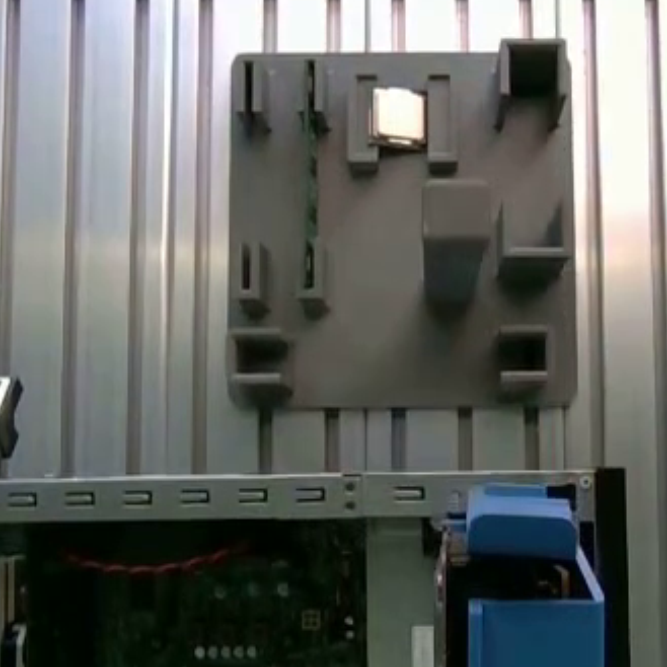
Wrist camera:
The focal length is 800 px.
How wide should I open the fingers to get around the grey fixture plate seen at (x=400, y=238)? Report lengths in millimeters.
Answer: 202
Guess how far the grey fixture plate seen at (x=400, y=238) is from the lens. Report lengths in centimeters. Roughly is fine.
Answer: 48
